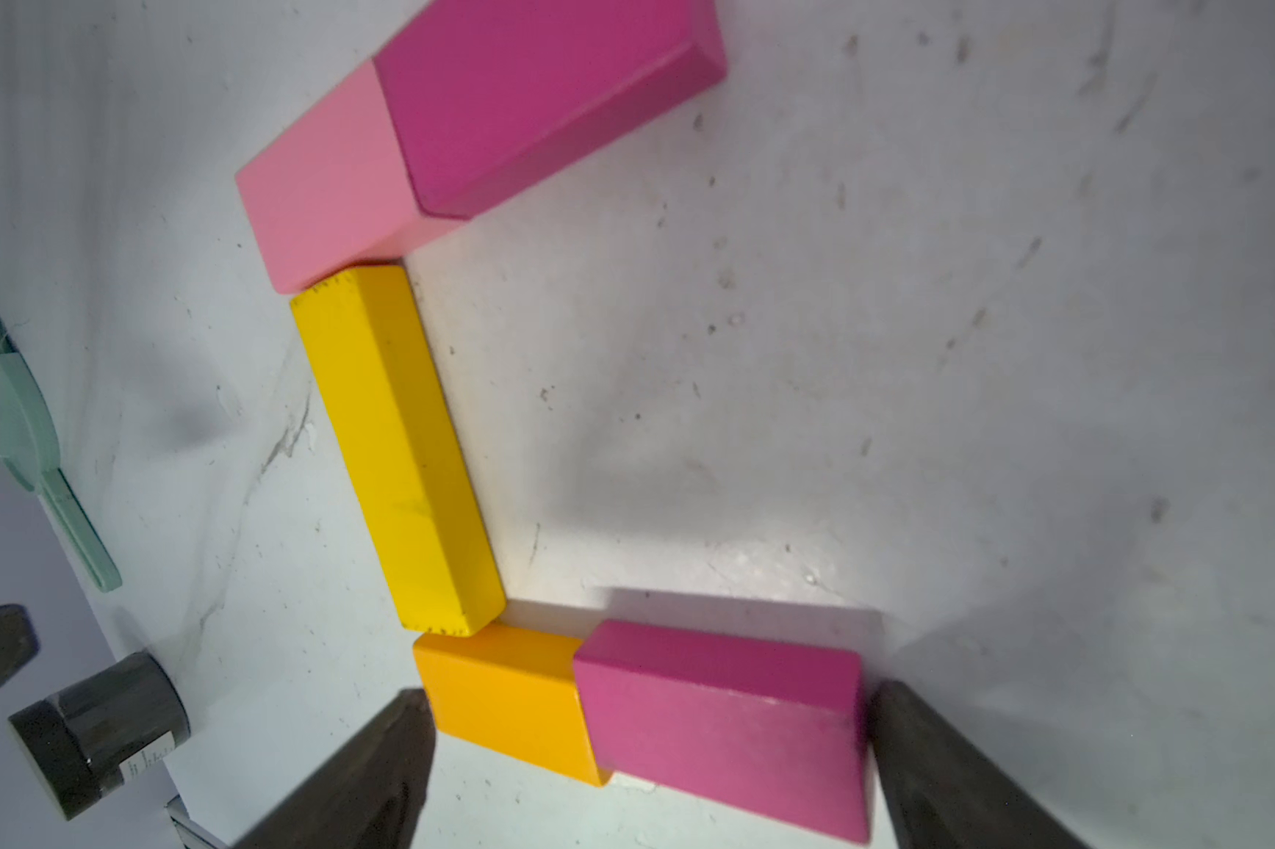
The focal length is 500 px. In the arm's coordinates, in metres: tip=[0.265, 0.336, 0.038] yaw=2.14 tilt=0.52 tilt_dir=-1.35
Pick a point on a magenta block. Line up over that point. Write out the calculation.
Magenta block: pixel (722, 725)
Going straight down, the gripper lands at: (669, 685)
Offset right in the image ≈ 0.011 m
Offset up in the image ≈ -0.005 m
Image right, in the arm's axes = (cos(yaw), sin(yaw)) = (cos(2.14), sin(2.14)) = (-0.539, 0.842)
Image up, in the arm's axes = (-sin(yaw), cos(yaw)) = (-0.842, -0.539)
Move = offset right × image right + offset up × image up = 0.011 × (-0.539, 0.842) + (-0.005) × (-0.842, -0.539) = (-0.002, 0.012) m
Target = tip + move = (0.265, 0.336) + (-0.002, 0.012) = (0.263, 0.348) m
Length of the move = √((-0.002)² + 0.012²) = 0.012 m
Lined up already (within 0.02 m)? 0.012 < 0.02, so yes
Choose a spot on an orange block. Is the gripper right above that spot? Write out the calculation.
Orange block: pixel (508, 706)
Going straight down, the gripper lands at: (669, 685)
Offset right in the image ≈ -0.045 m
Offset up in the image ≈ -0.024 m
Image right, in the arm's axes = (cos(yaw), sin(yaw)) = (cos(2.14), sin(2.14)) = (-0.539, 0.842)
Image up, in the arm's axes = (-sin(yaw), cos(yaw)) = (-0.842, -0.539)
Move = offset right × image right + offset up × image up = -0.045 × (-0.539, 0.842) + (-0.024) × (-0.842, -0.539) = (0.044, -0.025) m
Target = tip + move = (0.265, 0.336) + (0.044, -0.025) = (0.309, 0.311) m
Length of the move = √(0.044² + (-0.025)²) = 0.051 m
Lined up (within 0.02 m)? 0.051 ≥ 0.02, so no
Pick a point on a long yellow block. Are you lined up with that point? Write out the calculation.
Long yellow block: pixel (398, 450)
Going straight down, the gripper lands at: (669, 685)
Offset right in the image ≈ -0.074 m
Offset up in the image ≈ 0.037 m
Image right, in the arm's axes = (cos(yaw), sin(yaw)) = (cos(2.14), sin(2.14)) = (-0.539, 0.842)
Image up, in the arm's axes = (-sin(yaw), cos(yaw)) = (-0.842, -0.539)
Move = offset right × image right + offset up × image up = -0.074 × (-0.539, 0.842) + 0.037 × (-0.842, -0.539) = (0.009, -0.082) m
Target = tip + move = (0.265, 0.336) + (0.009, -0.082) = (0.274, 0.254) m
Length of the move = √(0.009² + (-0.082)²) = 0.082 m
Lined up (within 0.02 m)? 0.082 ≥ 0.02, so no
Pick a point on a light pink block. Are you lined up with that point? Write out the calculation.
Light pink block: pixel (325, 182)
Going straight down, the gripper lands at: (669, 685)
Offset right in the image ≈ -0.083 m
Offset up in the image ≈ 0.093 m
Image right, in the arm's axes = (cos(yaw), sin(yaw)) = (cos(2.14), sin(2.14)) = (-0.539, 0.842)
Image up, in the arm's axes = (-sin(yaw), cos(yaw)) = (-0.842, -0.539)
Move = offset right × image right + offset up × image up = -0.083 × (-0.539, 0.842) + 0.093 × (-0.842, -0.539) = (-0.034, -0.120) m
Target = tip + move = (0.265, 0.336) + (-0.034, -0.120) = (0.231, 0.216) m
Length of the move = √((-0.034)² + (-0.120)²) = 0.125 m
Lined up (within 0.02 m)? 0.125 ≥ 0.02, so no
